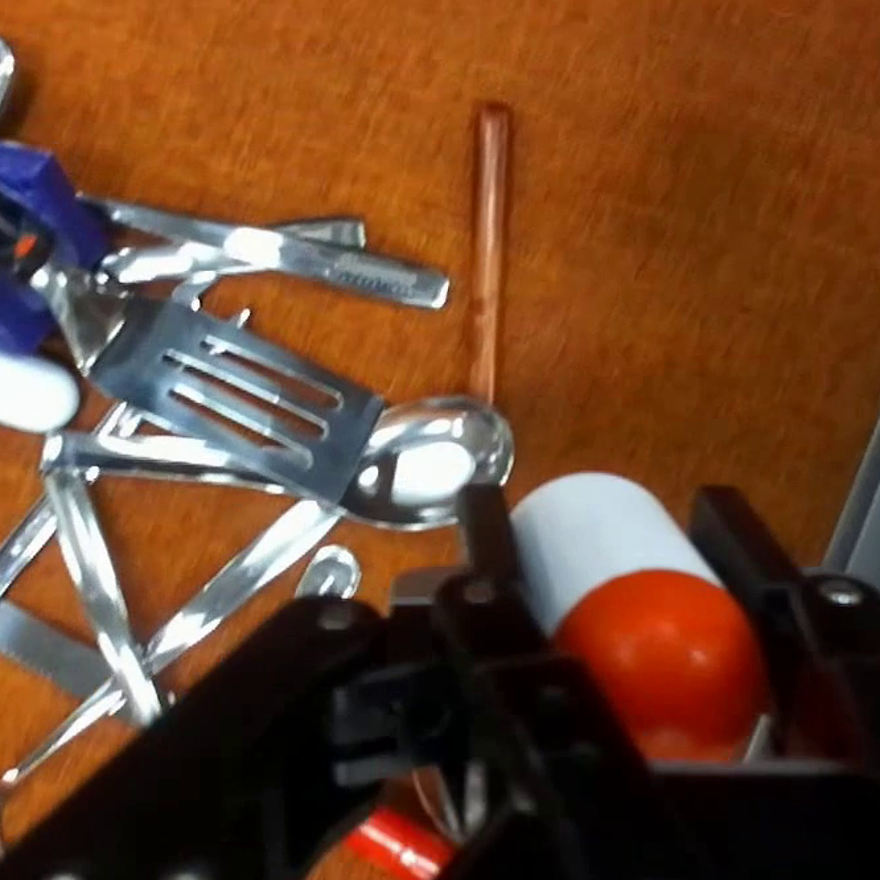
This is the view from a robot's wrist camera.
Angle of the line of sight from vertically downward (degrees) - 3°
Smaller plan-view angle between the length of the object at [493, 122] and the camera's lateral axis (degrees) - 88°
